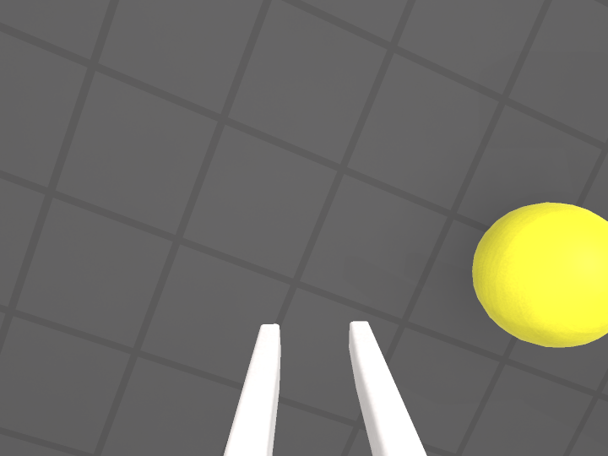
The ball at 545,274 sits 150 mm from the camera.
Point 171,370 sits 196 mm from the camera.
Point 475,247 sits 200 mm from the camera.
